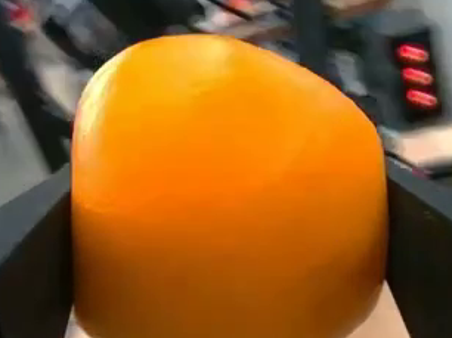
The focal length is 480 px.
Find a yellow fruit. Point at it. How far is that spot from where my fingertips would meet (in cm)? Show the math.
Where the fingertips would meet: pixel (231, 181), depth ≈ 10.9 cm
Yellow fruit: pixel (232, 198), depth ≈ 8.0 cm
Ahead = object depth − fingertip depth = 8.0 − 10.9 = -2.9 cm
Right of the fingertips ≈ -0.3 cm
Down from the fingertips ≈ -0.2 cm
Total distance = √(ahead² + right² + down²) = √((-2.9)² + (-0.3)² + (-0.2)²) = 2.9 cm
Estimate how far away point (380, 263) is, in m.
0.091
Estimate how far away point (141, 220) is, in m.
0.080
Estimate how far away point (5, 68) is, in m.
0.613
